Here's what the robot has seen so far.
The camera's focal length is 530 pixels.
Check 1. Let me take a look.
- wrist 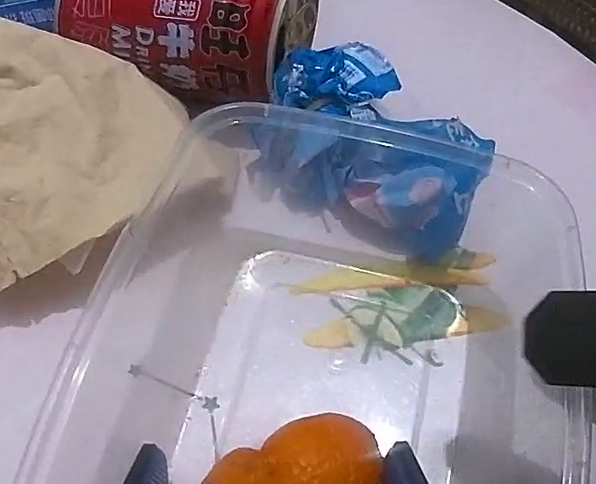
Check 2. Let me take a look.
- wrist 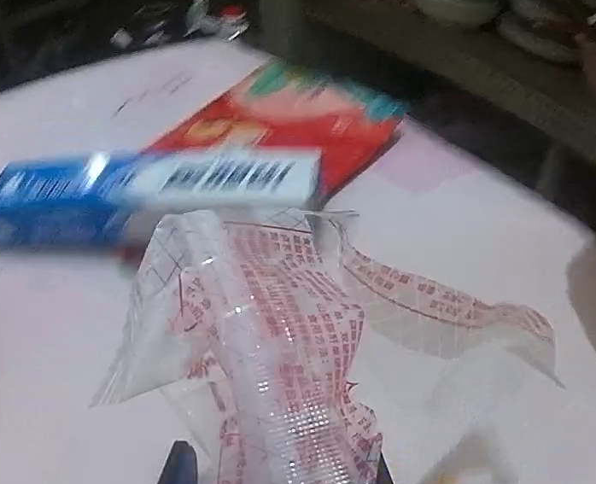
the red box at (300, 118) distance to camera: 366 millimeters
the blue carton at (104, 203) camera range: 260 millimeters
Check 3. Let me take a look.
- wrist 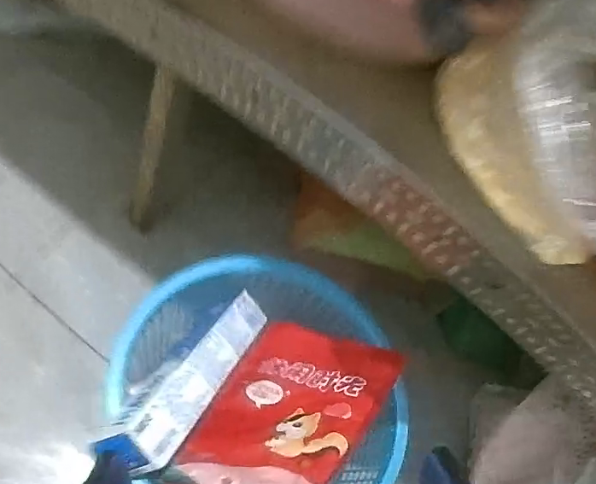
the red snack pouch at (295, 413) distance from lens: 389 millimeters
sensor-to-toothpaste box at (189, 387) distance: 355 millimeters
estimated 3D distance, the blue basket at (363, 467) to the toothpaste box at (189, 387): 174 millimeters
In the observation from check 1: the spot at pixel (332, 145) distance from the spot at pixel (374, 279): 45 millimeters
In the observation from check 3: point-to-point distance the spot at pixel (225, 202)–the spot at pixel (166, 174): 158 millimeters
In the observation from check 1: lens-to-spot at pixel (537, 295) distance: 167 millimeters
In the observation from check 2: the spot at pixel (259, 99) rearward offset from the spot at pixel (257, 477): 291 millimeters
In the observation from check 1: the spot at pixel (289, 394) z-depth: 142 millimeters
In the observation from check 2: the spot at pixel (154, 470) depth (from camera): 186 millimeters
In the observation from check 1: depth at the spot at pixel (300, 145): 172 millimeters
